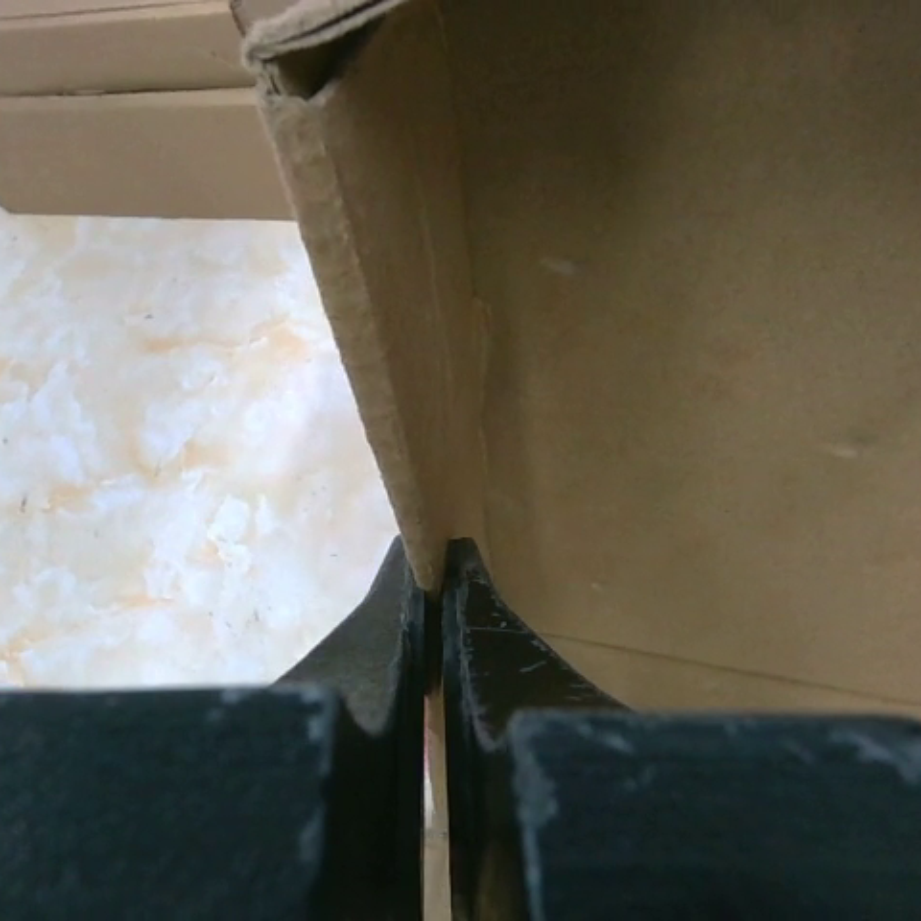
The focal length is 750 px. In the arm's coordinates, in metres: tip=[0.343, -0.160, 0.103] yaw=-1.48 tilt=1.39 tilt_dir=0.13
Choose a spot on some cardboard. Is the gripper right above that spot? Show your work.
Cardboard: at (20, 47)
Going straight down, the gripper lands at: (446, 558)
Error right in the picture ≈ -0.162 m
Error up in the picture ≈ 0.213 m
Picture right, in the arm's axes = (cos(yaw), sin(yaw)) = (cos(-1.48), sin(-1.48)) = (0.091, -0.996)
Picture up, in the arm's axes = (-sin(yaw), cos(yaw)) = (0.996, 0.091)
Move = error right * picture right + error up * picture up = -0.162 * (0.091, -0.996) + 0.213 * (0.996, 0.091) = (0.197, 0.181) m
Goal = tip + move = (0.343, -0.160) + (0.197, 0.181) = (0.540, 0.021) m
Distance to move = sqrt(0.197^2 + 0.181^2) = 0.268 m
Lined up (within 0.02 m)? 0.268 >= 0.02, so no
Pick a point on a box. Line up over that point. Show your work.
Box: at (131, 154)
Going straight down, the gripper lands at: (446, 558)
Error right in the picture ≈ -0.144 m
Error up in the picture ≈ 0.206 m
Picture right, in the arm's axes = (cos(yaw), sin(yaw)) = (cos(-1.48), sin(-1.48)) = (0.091, -0.996)
Picture up, in the arm's axes = (-sin(yaw), cos(yaw)) = (0.996, 0.091)
Move = error right * picture right + error up * picture up = -0.144 * (0.091, -0.996) + 0.206 * (0.996, 0.091) = (0.192, 0.162) m
Goal = tip + move = (0.343, -0.160) + (0.192, 0.162) = (0.535, 0.002) m
Distance to move = sqrt(0.192^2 + 0.162^2) = 0.251 m
Lined up already (within 0.02 m)? 0.251 >= 0.02, so no
